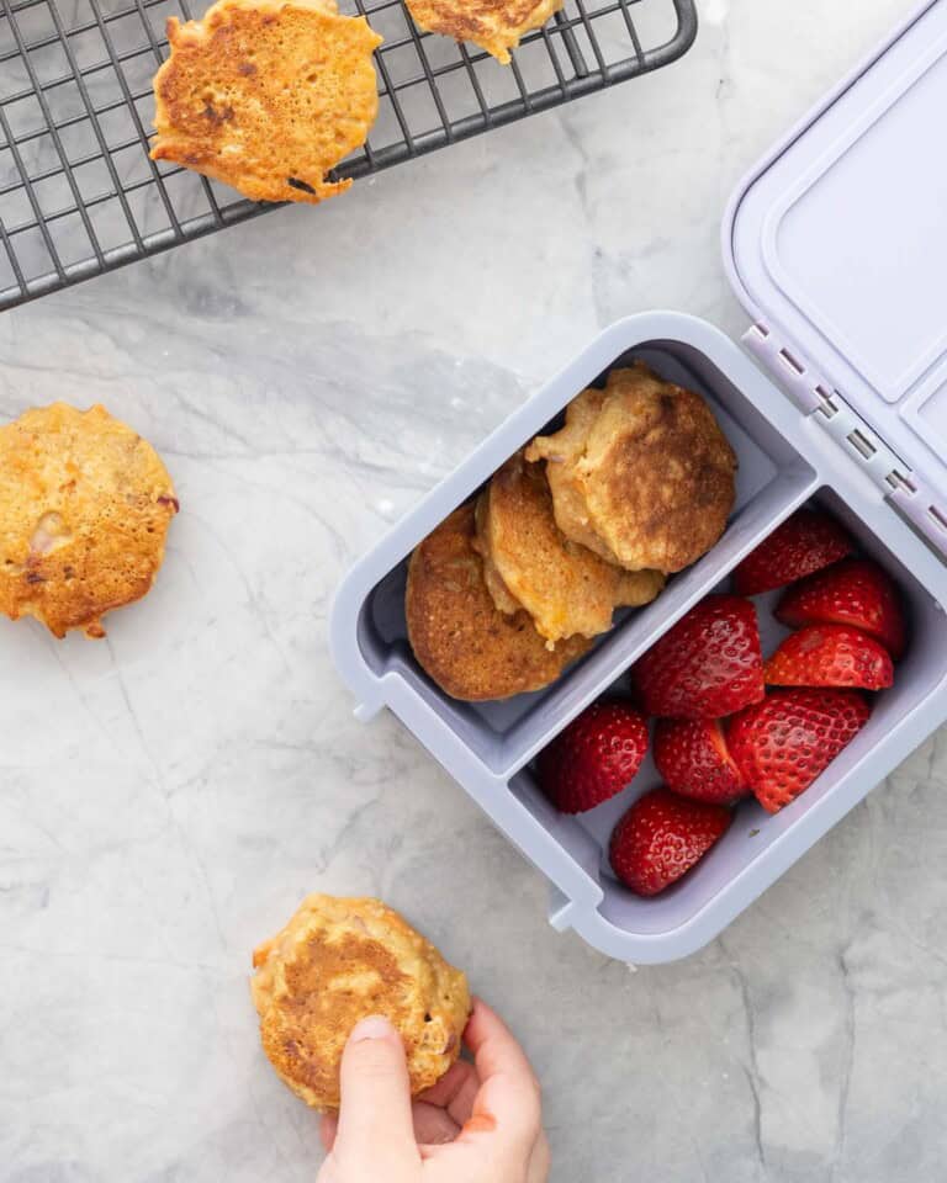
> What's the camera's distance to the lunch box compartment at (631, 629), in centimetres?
About 54.2 centimetres
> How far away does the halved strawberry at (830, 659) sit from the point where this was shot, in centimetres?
About 52.8 centimetres
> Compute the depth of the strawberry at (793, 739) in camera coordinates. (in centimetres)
About 53.3 centimetres
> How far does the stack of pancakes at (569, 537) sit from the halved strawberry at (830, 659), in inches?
About 3.2 inches
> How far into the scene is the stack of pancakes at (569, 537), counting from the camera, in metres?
About 0.531 metres
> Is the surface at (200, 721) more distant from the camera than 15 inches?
Yes
